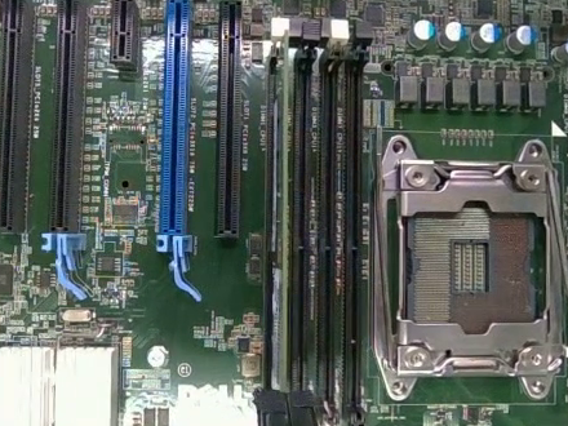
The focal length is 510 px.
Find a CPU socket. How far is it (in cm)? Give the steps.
Position in the image: (473, 296)
Edge pixels: (475, 162), (475, 375)
Span in pixels = 375 − 162 = 213 px
Real span ≈ 8.3 cm
Distance = focal length × real span / span in pixels = 510 × 8.3 / 213 = 19.9 cm
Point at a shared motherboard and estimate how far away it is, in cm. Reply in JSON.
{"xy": [200, 156], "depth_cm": 20.0}
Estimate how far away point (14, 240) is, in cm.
19.5
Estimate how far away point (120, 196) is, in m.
0.197
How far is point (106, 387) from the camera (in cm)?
18.5
